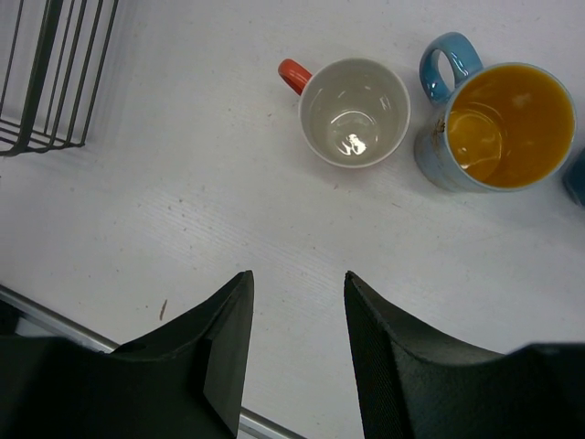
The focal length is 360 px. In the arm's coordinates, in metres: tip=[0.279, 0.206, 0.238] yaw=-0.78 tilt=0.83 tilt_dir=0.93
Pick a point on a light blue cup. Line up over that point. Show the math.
Light blue cup: pixel (523, 165)
Going straight down, the gripper lands at: (331, 230)
Offset right in the picture: about 0.151 m
Offset up in the picture: about 0.056 m
Picture right, in the arm's axes = (cos(yaw), sin(yaw)) = (cos(-0.78), sin(-0.78)) = (0.711, -0.703)
Picture up, in the arm's axes = (-sin(yaw), cos(yaw)) = (0.703, 0.711)
Move = offset right * picture right + offset up * picture up = 0.151 * (0.711, -0.703) + 0.056 * (0.703, 0.711) = (0.147, -0.066) m
New position = tip + move = (0.279, 0.206) + (0.147, -0.066) = (0.426, 0.140) m
Distance to move = sqrt(0.147^2 + (-0.066)^2) = 0.161 m
Lined up before moving (within 0.02 m)? 0.161 >= 0.02, so no
